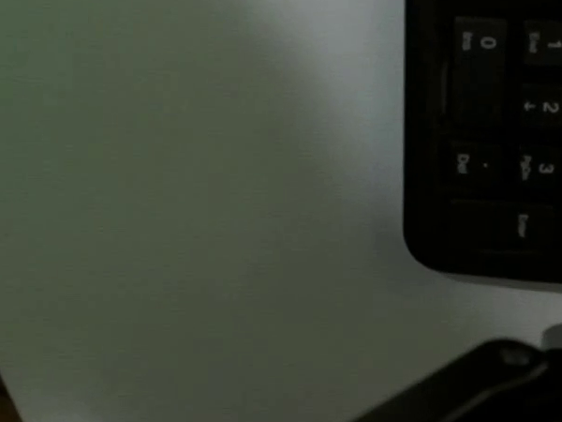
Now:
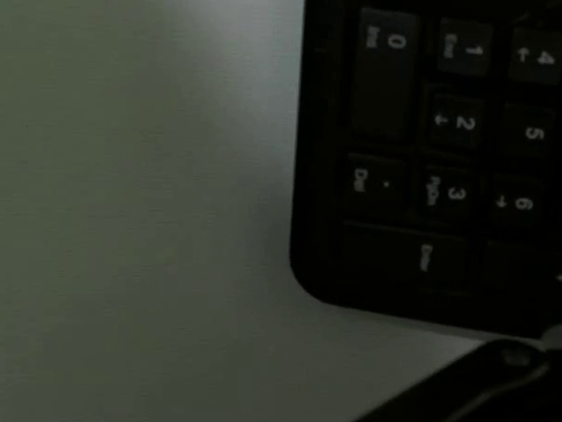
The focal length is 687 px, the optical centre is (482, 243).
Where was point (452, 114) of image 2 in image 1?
[539, 101]
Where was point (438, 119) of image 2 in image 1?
[527, 106]
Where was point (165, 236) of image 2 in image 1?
[294, 226]
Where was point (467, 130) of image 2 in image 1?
[553, 113]
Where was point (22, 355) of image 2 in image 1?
[180, 337]
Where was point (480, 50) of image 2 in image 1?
[559, 44]
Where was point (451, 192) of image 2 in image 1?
[541, 167]
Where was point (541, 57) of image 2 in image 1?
out of view
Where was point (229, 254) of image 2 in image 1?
[348, 237]
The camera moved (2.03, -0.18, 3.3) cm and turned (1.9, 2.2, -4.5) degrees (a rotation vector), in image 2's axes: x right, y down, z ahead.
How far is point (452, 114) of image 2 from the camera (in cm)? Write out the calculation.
Same point in image 1: (539, 101)
Lens distortion: small
Without the rotation = (539, 101) rotated by (-1.9, -2.2, 4.5) degrees = (522, 129)
Shift in x = 522 - 452 = 70 px
Pixels from centre = 522 - 482 = 40 px
Depth = (focal length * move right - pixels from centre * move ahead) / shift = (687 * 2.03 - 40 * 3.3) / 70 = (1394.61 - 132) / 70 = 1262.61 / 70 = 18.0 cm
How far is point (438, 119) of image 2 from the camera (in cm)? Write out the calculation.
Same point in image 1: (527, 106)
Lens distortion: small
Without the rotation = (527, 106) rotated by (-1.9, -2.2, 4.5) degrees = (510, 133)
Shift in x = 510 - 438 = 72 px
Pixels from centre = 510 - 482 = 28 px
Depth = (focal length * move right - pixels from centre * move ahead) / shift = (687 * 2.03 - 28 * 3.3) / 72 = (1394.61 - 92.4) / 72 = 1302.21 / 72 = 18.1 cm
